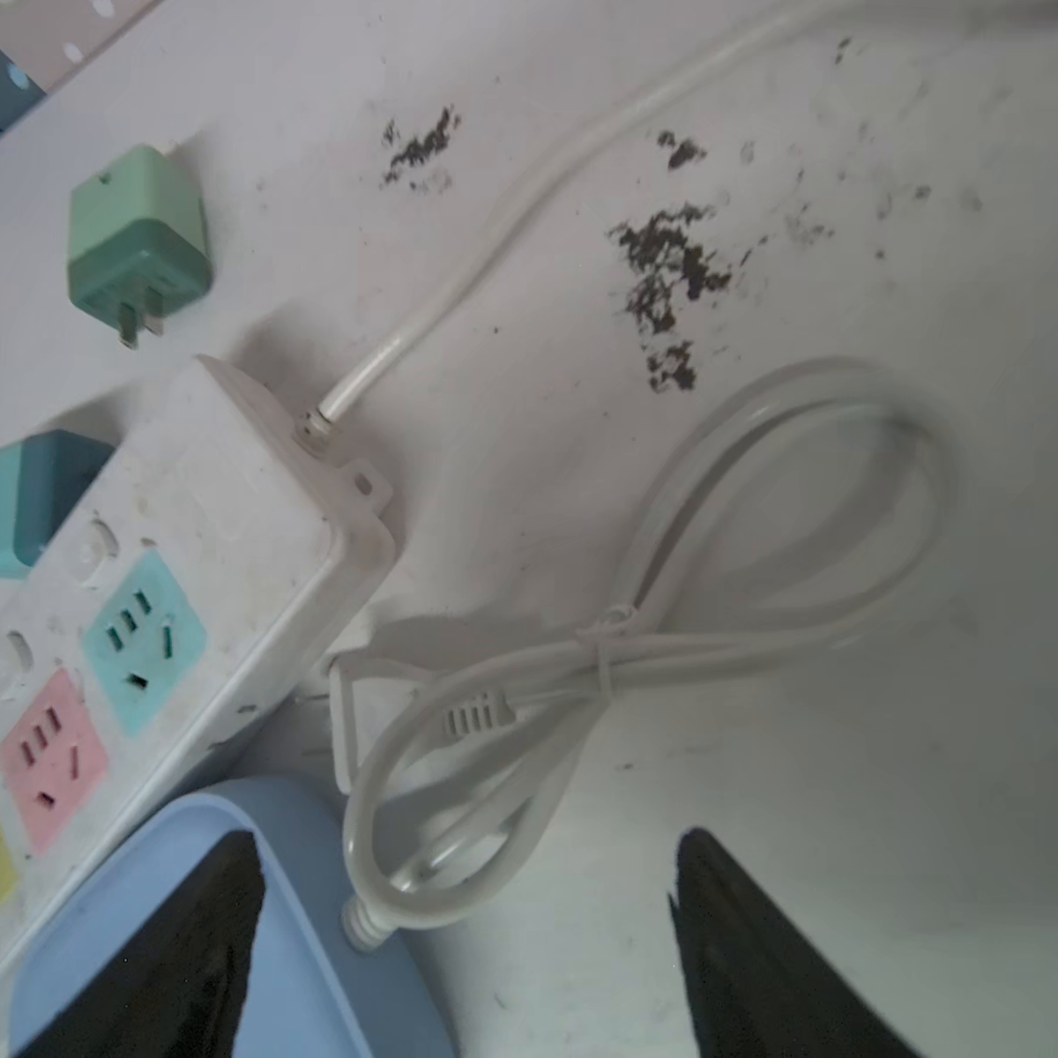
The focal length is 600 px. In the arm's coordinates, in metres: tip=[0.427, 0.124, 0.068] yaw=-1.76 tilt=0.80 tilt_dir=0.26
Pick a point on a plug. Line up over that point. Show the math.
Plug: at (471, 719)
Spot straight below the gripper: (547, 799)
Offset right in the image ≈ -0.017 m
Offset up in the image ≈ 0.017 m
Image right, in the arm's axes = (cos(yaw), sin(yaw)) = (cos(-1.76), sin(-1.76)) = (-0.188, -0.982)
Image up, in the arm's axes = (-sin(yaw), cos(yaw)) = (0.982, -0.188)
Move = offset right × image right + offset up × image up = -0.017 × (-0.188, -0.982) + 0.017 × (0.982, -0.188) = (0.020, 0.013) m
Target = tip + move = (0.427, 0.124) + (0.020, 0.013) = (0.447, 0.137) m
Distance to move = √(0.020² + 0.013²) = 0.024 m
Lined up before the move (within 0.02 m)? 0.024 ≥ 0.02, so no
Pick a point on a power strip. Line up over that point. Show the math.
Power strip: at (228, 477)
Spot straight below the gripper: (547, 799)
Offset right in the image ≈ -0.073 m
Offset up in the image ≈ 0.074 m
Image right, in the arm's axes = (cos(yaw), sin(yaw)) = (cos(-1.76), sin(-1.76)) = (-0.188, -0.982)
Image up, in the arm's axes = (-sin(yaw), cos(yaw)) = (0.982, -0.188)
Move = offset right × image right + offset up × image up = -0.073 × (-0.188, -0.982) + 0.074 × (0.982, -0.188) = (0.086, 0.058) m
Target = tip + move = (0.427, 0.124) + (0.086, 0.058) = (0.513, 0.182) m
Distance to move = √(0.086² + 0.058²) = 0.104 m
Lined up before the move (within 0.02 m)? 0.104 ≥ 0.02, so no
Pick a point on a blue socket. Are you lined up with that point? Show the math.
Blue socket: at (146, 639)
Spot straight below the gripper: (547, 799)
Offset right in the image ≈ -0.097 m
Offset up in the image ≈ 0.035 m
Image right, in the arm's axes = (cos(yaw), sin(yaw)) = (cos(-1.76), sin(-1.76)) = (-0.188, -0.982)
Image up, in the arm's axes = (-sin(yaw), cos(yaw)) = (0.982, -0.188)
Move = offset right × image right + offset up × image up = -0.097 × (-0.188, -0.982) + 0.035 × (0.982, -0.188) = (0.053, 0.089) m
Target = tip + move = (0.427, 0.124) + (0.053, 0.089) = (0.480, 0.213) m
Distance to move = √(0.053² + 0.089²) = 0.104 m
Lined up (within 0.02 m)? 0.104 ≥ 0.02, so no
